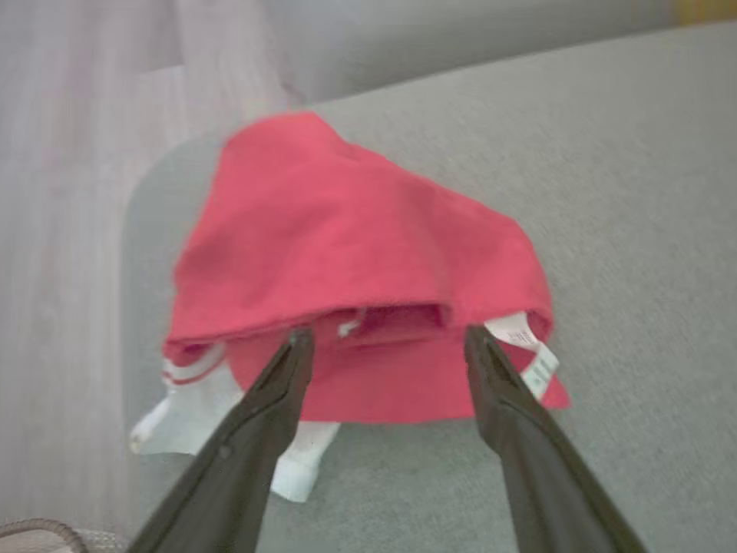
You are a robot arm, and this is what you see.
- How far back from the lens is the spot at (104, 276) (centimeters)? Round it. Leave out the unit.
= 73
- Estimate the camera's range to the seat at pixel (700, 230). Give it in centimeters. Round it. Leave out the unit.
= 31
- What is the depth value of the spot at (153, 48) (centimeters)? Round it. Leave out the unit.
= 112
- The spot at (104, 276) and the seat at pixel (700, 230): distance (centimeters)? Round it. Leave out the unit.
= 88
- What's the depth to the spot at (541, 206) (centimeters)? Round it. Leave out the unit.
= 32
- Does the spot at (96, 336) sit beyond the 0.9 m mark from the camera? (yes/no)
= no
